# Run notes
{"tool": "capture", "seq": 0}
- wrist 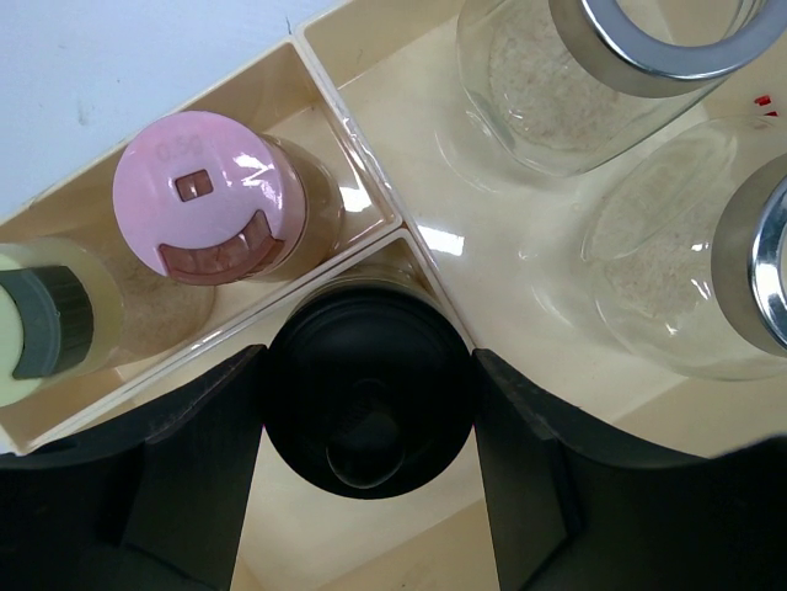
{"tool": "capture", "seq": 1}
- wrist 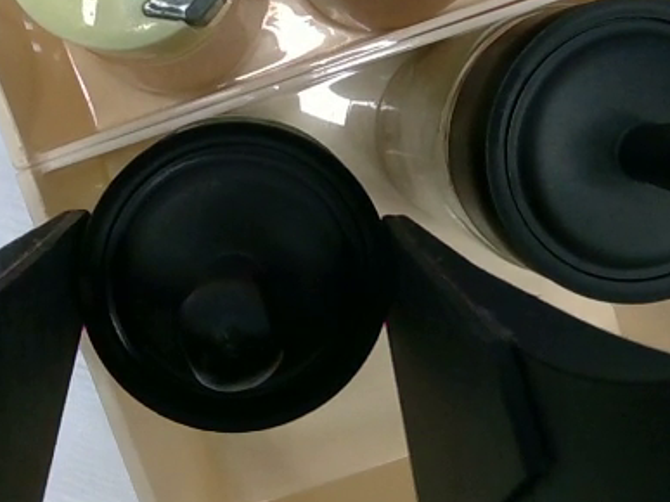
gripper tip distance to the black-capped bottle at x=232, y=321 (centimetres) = 4.6
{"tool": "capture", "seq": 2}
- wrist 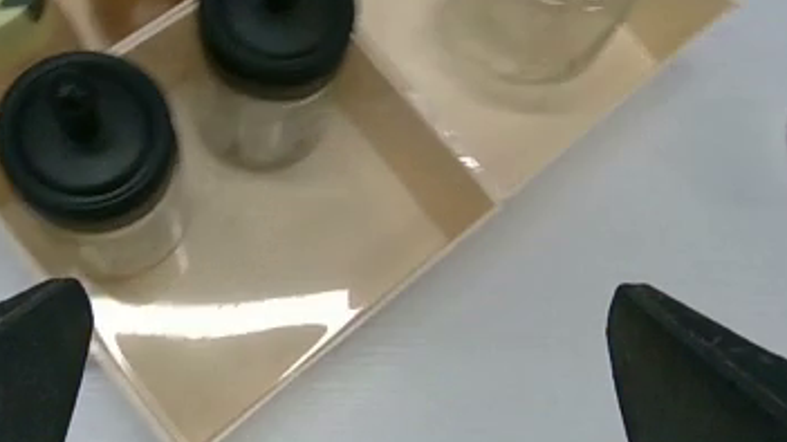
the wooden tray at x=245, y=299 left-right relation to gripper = left
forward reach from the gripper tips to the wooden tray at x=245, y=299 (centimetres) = 13.9
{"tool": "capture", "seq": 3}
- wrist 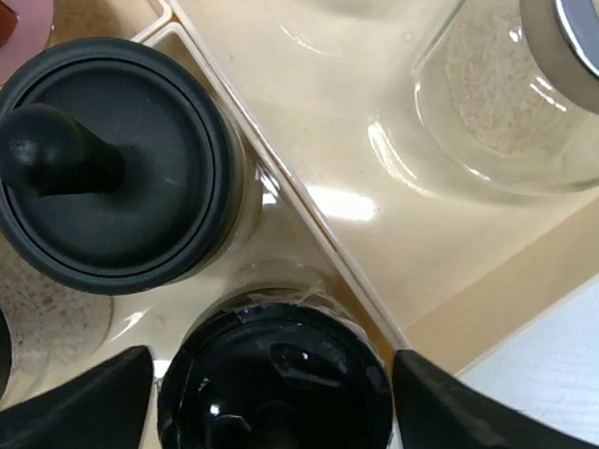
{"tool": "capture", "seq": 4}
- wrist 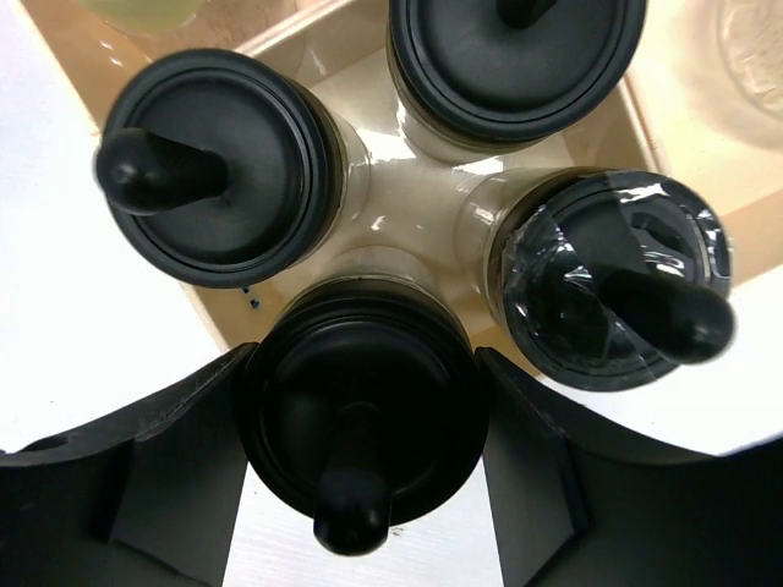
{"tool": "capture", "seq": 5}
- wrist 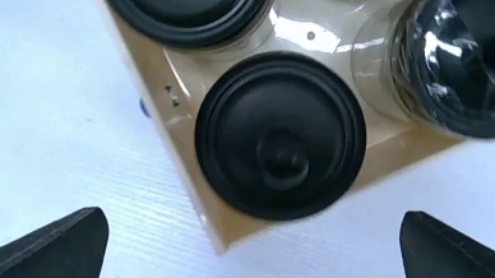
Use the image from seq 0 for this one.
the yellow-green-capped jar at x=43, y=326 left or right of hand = left
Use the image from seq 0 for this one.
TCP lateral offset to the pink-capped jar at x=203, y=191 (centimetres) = left: 4.4
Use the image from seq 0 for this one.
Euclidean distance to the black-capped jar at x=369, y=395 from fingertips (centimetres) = 4.0
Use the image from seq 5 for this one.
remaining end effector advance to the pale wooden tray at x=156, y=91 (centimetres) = 8.6
